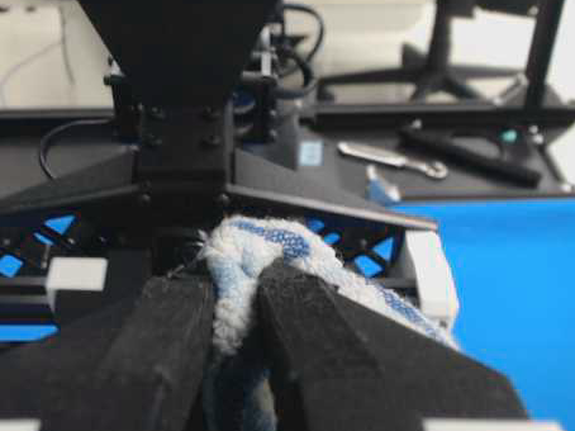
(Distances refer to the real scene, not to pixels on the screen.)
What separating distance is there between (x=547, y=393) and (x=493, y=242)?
0.169 m

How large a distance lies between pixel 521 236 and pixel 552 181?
110 mm

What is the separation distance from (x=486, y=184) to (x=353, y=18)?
26.80 inches

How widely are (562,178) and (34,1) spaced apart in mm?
941

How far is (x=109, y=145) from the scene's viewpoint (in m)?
0.819

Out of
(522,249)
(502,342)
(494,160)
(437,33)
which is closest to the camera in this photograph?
(502,342)

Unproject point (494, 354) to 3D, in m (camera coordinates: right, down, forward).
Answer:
(0.147, 0.099, 0.583)

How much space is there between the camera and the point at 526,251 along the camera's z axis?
68.3cm

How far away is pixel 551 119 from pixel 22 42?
7.273ft

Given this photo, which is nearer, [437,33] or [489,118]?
[489,118]

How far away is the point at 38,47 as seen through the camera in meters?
2.660

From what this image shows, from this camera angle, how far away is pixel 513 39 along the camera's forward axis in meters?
2.646

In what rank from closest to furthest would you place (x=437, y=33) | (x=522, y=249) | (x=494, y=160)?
1. (x=522, y=249)
2. (x=494, y=160)
3. (x=437, y=33)

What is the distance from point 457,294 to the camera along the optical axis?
633 millimetres

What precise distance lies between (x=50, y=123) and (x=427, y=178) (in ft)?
1.277

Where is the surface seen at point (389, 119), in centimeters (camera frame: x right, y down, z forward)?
(10.7, -10.1, 86.3)

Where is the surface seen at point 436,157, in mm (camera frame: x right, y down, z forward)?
(148, -57, 818)

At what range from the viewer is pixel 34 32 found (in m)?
2.767

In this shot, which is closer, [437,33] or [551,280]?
[551,280]

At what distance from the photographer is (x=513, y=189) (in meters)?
0.767

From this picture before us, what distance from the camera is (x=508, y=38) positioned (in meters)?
2.653

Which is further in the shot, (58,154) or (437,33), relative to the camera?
(437,33)

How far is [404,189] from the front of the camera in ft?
2.507
